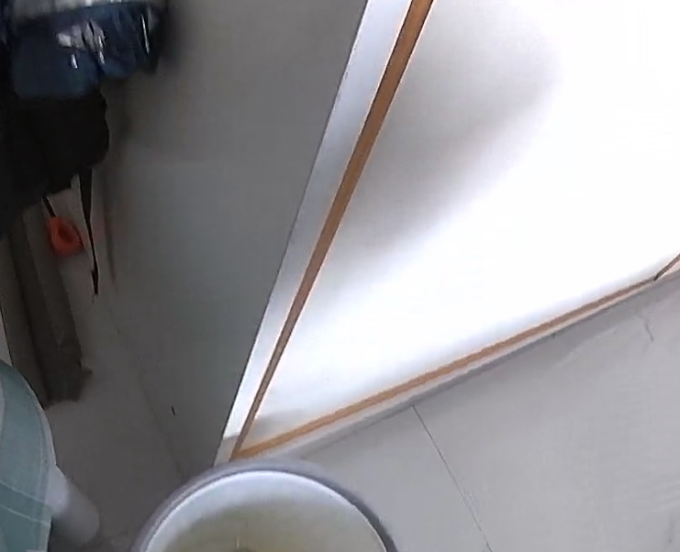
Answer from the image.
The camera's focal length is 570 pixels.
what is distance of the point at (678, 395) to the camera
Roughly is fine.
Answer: 914mm
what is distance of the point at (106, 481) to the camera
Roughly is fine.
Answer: 534mm
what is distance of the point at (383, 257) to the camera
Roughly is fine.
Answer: 280mm
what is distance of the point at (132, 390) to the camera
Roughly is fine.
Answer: 604mm
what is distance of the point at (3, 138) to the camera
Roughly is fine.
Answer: 264mm
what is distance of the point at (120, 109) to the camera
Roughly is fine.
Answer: 340mm
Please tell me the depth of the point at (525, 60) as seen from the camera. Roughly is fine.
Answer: 198mm
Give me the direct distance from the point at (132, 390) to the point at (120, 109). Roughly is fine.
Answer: 372mm
